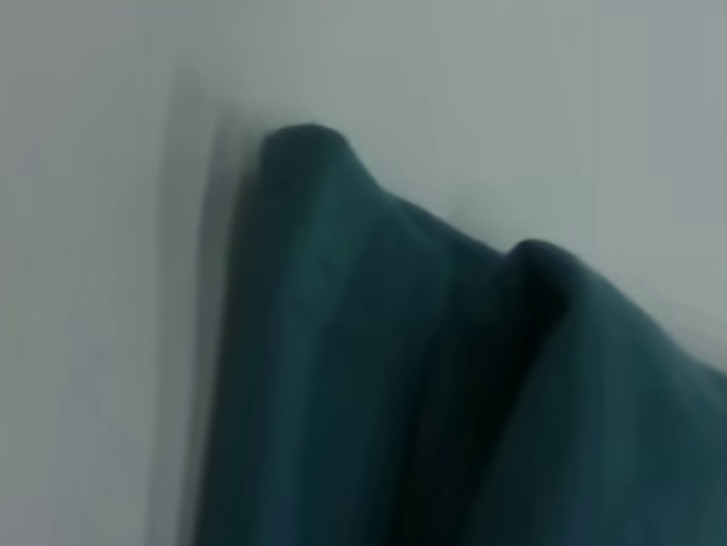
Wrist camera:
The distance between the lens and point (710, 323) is 12.1 inches.
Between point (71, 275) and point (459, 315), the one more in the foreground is point (71, 275).
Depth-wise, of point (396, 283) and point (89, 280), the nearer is point (89, 280).
